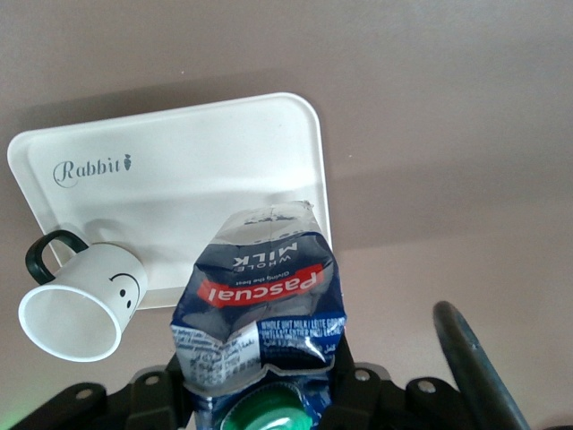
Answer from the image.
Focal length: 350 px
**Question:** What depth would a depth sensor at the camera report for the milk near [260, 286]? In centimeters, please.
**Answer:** About 15.6 cm from the camera.

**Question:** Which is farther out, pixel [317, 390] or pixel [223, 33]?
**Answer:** I think pixel [223, 33].

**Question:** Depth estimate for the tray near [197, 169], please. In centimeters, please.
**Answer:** Maybe 35.1 cm.

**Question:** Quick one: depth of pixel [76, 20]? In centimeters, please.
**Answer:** Depth: 29.7 cm.

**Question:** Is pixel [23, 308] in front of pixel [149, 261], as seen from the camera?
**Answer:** Yes.

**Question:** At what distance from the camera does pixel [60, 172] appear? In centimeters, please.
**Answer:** The camera is 35.3 cm from pixel [60, 172].

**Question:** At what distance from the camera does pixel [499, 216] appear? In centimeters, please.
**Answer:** That's 37.1 cm.

